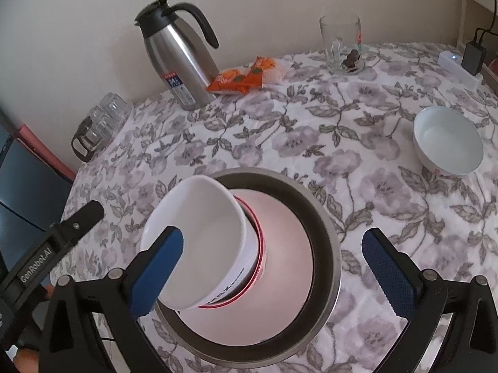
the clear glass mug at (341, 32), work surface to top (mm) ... 109
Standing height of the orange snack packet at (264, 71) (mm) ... 42
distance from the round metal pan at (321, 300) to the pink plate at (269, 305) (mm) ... 50
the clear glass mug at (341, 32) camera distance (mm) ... 321
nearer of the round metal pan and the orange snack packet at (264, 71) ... round metal pan
